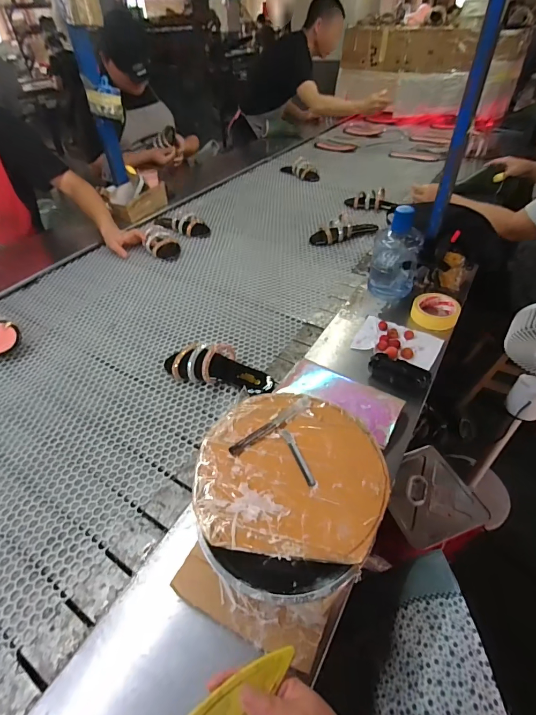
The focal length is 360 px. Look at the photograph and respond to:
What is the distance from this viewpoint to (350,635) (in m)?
0.73

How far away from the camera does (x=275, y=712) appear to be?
317mm

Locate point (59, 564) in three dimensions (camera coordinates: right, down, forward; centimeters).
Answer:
(-28.5, 28.3, 49.1)

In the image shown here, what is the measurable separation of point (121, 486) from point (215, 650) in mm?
276

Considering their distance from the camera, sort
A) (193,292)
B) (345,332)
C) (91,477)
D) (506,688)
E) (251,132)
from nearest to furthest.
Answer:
1. (91,477)
2. (345,332)
3. (193,292)
4. (506,688)
5. (251,132)

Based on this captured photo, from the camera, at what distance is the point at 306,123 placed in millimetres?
2132

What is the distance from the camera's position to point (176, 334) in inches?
32.72

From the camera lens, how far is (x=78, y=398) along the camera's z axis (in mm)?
710

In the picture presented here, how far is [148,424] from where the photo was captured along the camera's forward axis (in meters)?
0.66

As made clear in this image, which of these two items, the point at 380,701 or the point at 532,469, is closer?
the point at 380,701

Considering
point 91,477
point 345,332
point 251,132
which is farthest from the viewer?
point 251,132

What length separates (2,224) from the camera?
1196 mm

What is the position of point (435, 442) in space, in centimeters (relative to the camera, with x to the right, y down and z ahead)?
(64.1, 32.7, 137.4)

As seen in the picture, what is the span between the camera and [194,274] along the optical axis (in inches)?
39.86

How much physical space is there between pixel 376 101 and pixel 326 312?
1.39 m

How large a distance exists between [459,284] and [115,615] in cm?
91.3

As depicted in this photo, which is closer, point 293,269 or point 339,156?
point 293,269

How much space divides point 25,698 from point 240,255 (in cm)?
99.7

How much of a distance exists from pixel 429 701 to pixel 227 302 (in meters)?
0.79

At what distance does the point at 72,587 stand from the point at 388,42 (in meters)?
2.64

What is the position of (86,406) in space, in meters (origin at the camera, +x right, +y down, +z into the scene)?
(-0.351, 0.095, 0.694)

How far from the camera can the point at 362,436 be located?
0.50m

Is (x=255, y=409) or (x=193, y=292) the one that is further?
(x=193, y=292)
